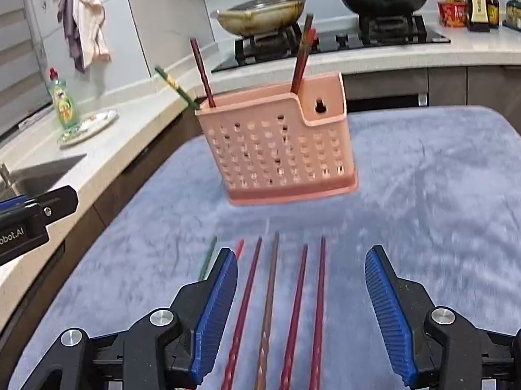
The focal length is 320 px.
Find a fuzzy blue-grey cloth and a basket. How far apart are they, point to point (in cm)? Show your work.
Fuzzy blue-grey cloth: pixel (466, 213), depth ≈ 33.4 cm
Basket: pixel (280, 146), depth ≈ 38.8 cm
Offset across the image ≈ 23.2 cm
Depth offset = 38.8 - 33.4 = 5.4 cm
Straight-line distance = sqrt(offset across the image^2 + depth offset^2) = sqrt(23.2^2 + 5.4^2) = 23.8 cm
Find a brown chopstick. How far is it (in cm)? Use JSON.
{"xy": [194, 46], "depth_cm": 41.0}
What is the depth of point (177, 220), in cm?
44.3
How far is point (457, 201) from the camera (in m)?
0.354
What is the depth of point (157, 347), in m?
0.066
